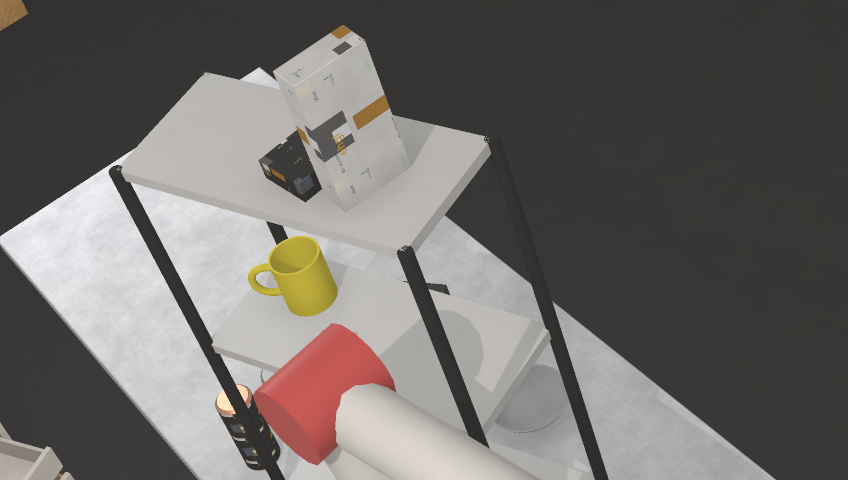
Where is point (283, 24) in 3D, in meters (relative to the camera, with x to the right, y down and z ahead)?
(-0.386, -0.593, 4.888)

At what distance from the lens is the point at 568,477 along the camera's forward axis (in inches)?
91.87

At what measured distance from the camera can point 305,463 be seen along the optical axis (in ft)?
8.109

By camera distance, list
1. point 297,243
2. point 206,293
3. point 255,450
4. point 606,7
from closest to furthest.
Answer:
1. point 297,243
2. point 255,450
3. point 206,293
4. point 606,7

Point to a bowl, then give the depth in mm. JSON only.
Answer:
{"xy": [535, 401], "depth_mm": 2455}

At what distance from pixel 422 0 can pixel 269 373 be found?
247.1cm

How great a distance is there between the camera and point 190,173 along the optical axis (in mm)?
2001

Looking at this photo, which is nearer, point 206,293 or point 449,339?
point 449,339

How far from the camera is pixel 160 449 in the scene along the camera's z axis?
3.885 m

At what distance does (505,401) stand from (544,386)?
0.414 m

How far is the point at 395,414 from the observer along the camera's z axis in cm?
185.5

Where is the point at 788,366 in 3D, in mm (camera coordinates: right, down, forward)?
(735, 255, 3586)

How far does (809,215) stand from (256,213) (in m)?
2.184

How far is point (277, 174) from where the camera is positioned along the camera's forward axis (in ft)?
6.306

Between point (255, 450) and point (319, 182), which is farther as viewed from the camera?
point (255, 450)

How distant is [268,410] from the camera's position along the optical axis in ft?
6.250

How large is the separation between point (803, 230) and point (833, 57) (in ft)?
1.864

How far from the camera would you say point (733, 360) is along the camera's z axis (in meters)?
3.635
